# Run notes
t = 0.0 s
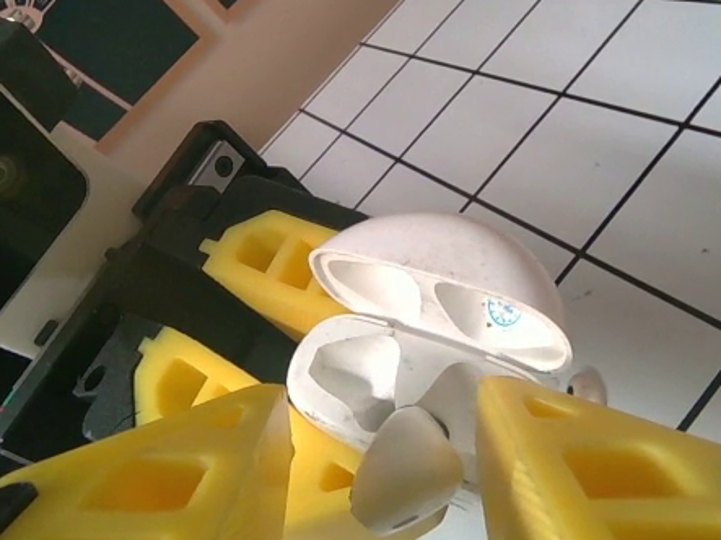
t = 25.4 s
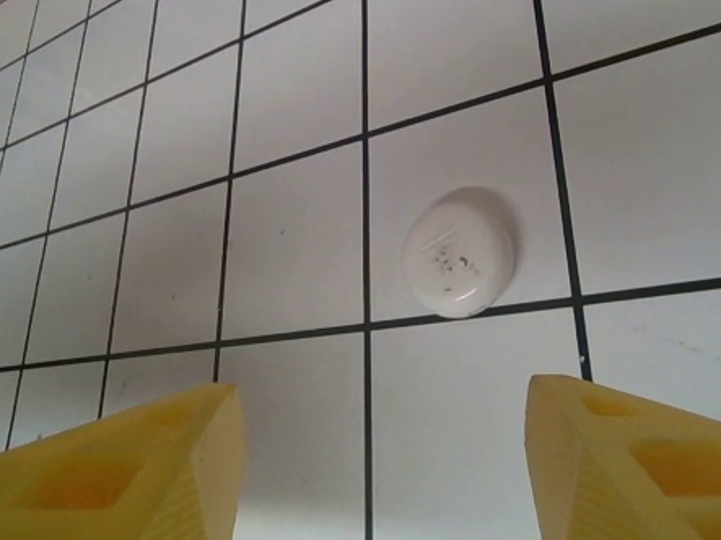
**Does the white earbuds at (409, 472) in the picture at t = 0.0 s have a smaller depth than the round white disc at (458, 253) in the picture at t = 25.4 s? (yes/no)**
yes

